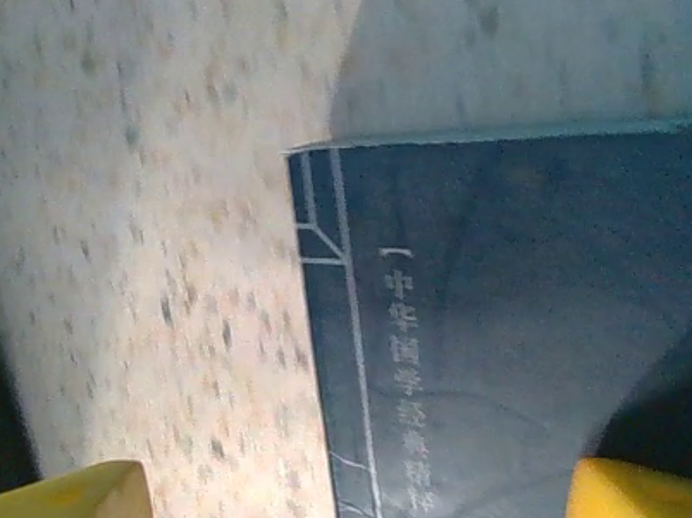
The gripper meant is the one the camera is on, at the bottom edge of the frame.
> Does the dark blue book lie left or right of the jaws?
I'd say right.
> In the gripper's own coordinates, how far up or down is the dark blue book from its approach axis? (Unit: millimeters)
Looks like 31 millimeters up.
